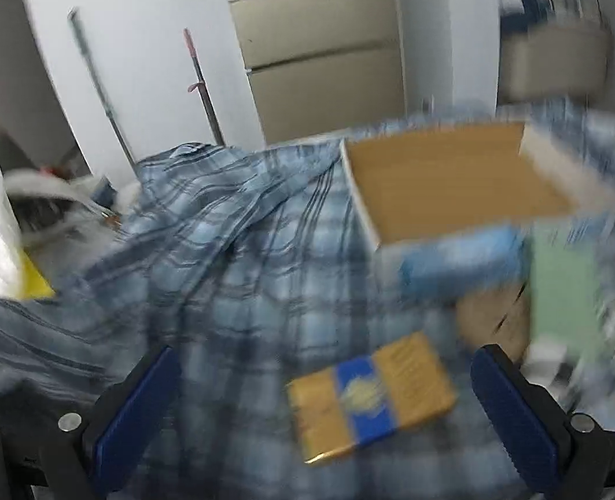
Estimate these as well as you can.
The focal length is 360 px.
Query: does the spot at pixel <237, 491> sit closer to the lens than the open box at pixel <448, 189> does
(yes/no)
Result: yes
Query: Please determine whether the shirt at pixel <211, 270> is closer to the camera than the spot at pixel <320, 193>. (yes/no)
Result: yes
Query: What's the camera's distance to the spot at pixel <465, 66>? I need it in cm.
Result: 117.3
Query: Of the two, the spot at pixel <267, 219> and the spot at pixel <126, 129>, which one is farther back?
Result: spot at pixel <126, 129>
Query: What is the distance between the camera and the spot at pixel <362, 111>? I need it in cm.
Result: 116.7
